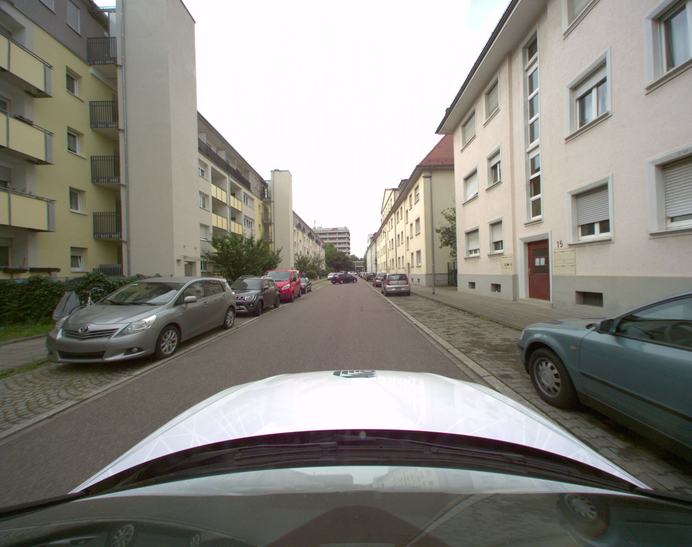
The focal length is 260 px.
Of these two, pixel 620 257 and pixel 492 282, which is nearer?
pixel 620 257

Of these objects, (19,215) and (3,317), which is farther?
(19,215)

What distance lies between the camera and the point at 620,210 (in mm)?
6227

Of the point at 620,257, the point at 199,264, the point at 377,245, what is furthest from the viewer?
the point at 377,245

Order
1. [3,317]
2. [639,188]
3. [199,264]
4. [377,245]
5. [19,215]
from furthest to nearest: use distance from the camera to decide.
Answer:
[377,245], [199,264], [19,215], [3,317], [639,188]

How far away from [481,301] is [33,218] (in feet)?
59.5

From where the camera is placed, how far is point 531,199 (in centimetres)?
970

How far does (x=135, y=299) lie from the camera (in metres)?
5.41

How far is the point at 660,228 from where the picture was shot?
5560 millimetres

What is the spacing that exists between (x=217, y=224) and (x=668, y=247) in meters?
28.2

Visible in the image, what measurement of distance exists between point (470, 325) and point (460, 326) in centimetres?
31

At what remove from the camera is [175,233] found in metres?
13.2

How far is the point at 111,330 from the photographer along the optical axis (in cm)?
450

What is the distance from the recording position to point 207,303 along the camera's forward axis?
264 inches

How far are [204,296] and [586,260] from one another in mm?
10324

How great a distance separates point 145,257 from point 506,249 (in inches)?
667

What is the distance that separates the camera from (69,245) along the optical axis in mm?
11912

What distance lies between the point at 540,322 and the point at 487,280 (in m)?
10.2

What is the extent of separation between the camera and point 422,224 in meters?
23.2

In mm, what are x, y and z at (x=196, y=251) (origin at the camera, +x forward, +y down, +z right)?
(14914, -1163, -8877)

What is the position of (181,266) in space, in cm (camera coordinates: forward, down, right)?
(1352, -27, -886)

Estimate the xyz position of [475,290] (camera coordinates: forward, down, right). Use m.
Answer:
(13.68, 0.99, 6.57)
